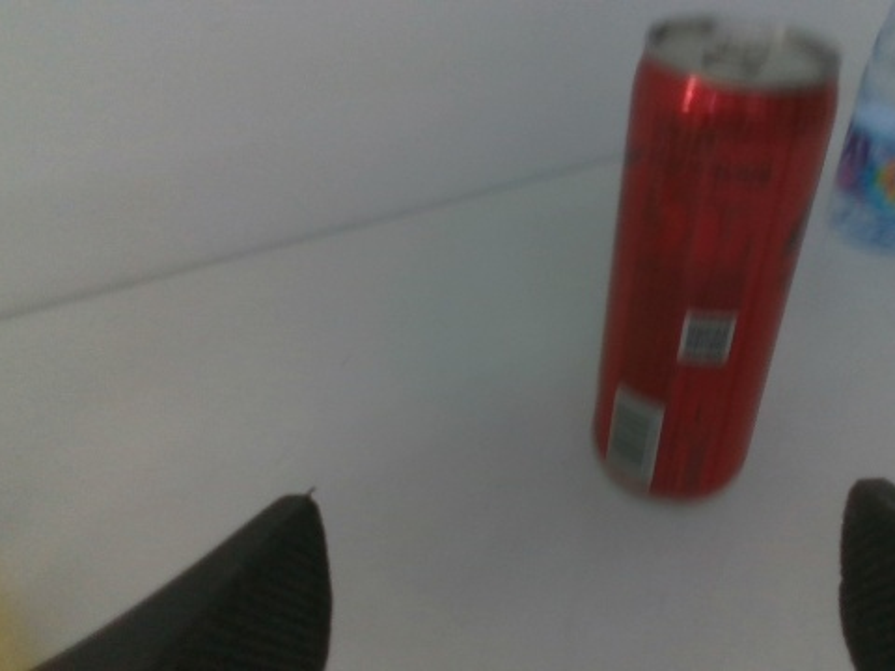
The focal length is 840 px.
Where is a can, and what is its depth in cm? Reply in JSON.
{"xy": [713, 261], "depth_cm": 24.0}
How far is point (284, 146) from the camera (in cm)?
41.8
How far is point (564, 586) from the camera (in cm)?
27.0
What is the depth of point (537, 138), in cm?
50.1
